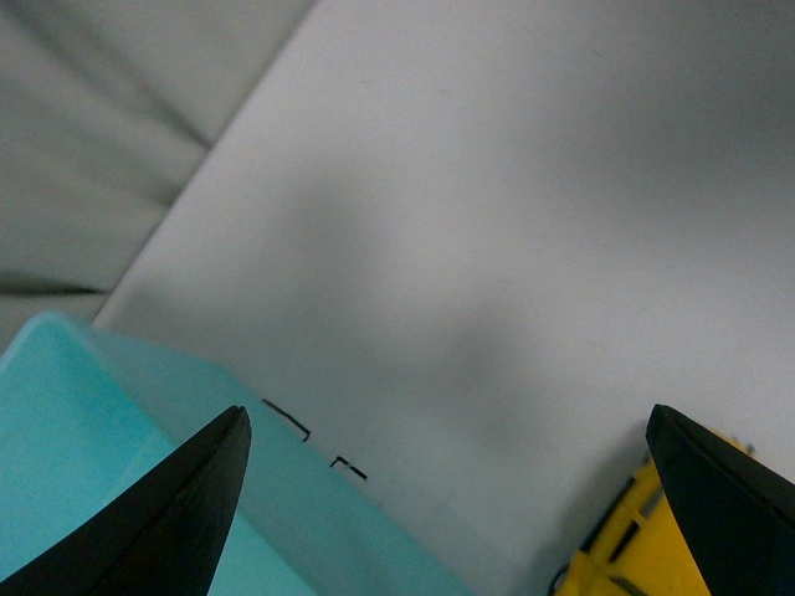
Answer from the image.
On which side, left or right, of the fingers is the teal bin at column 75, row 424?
The teal bin at column 75, row 424 is positioned to the gripper's left.
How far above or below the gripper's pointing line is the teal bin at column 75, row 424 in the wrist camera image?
In the gripper's frame, the teal bin at column 75, row 424 sits relative to its pointing line, up or down, at 9.2 cm down.
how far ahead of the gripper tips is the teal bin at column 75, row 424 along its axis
For the fingertips to be even with the teal bin at column 75, row 424, the arm must advance 9.3 cm.
